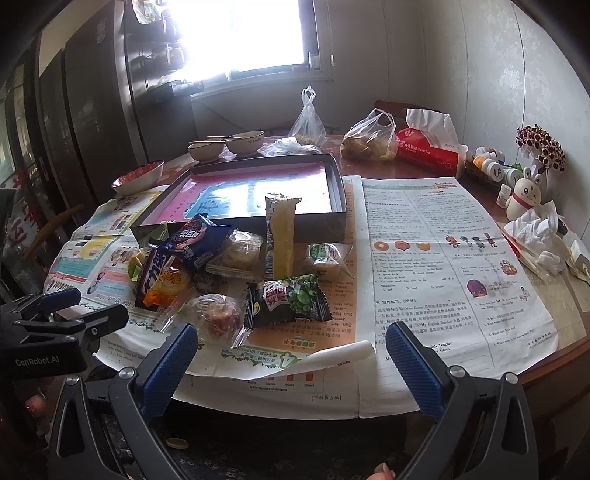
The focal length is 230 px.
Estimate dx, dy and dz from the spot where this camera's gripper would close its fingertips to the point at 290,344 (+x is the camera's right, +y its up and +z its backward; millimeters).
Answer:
(-3, -33, -45)

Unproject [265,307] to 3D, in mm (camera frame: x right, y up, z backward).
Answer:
(-21, -39, -175)

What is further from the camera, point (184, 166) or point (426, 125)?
point (184, 166)

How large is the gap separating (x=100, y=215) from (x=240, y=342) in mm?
561

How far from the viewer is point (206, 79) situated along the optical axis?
104.4cm

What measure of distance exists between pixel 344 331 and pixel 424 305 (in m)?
0.08

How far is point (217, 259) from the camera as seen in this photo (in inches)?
8.11

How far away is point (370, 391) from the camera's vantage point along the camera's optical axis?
13.7cm

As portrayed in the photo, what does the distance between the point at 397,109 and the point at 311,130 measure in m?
0.82

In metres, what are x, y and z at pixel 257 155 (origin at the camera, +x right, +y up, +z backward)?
(-0.097, 0.289, -0.585)

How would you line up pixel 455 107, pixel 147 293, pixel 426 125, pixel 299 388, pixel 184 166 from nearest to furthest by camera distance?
pixel 299 388 → pixel 147 293 → pixel 426 125 → pixel 184 166 → pixel 455 107

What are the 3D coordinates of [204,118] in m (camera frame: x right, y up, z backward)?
(-0.588, 0.934, -1.220)

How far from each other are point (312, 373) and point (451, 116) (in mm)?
1345

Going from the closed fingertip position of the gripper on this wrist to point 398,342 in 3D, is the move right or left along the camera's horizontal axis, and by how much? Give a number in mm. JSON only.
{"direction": "right", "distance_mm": 48}

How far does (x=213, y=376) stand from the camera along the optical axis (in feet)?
0.48

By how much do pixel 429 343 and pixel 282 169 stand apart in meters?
0.39

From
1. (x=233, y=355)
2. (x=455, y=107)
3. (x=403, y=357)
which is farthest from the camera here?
(x=455, y=107)

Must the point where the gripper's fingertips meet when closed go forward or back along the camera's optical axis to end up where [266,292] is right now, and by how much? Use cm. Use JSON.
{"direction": "forward", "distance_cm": 5.1}

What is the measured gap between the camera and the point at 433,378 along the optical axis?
0.06 metres

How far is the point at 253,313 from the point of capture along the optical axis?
175 millimetres

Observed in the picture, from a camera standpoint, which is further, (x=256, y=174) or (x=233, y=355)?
(x=256, y=174)

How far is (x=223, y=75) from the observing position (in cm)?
105.5

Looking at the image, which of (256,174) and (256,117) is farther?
(256,117)

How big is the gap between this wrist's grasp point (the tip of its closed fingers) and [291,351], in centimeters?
5.4

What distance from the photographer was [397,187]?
0.37 m

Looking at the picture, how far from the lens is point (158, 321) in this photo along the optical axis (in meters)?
0.19

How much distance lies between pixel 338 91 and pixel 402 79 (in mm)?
436
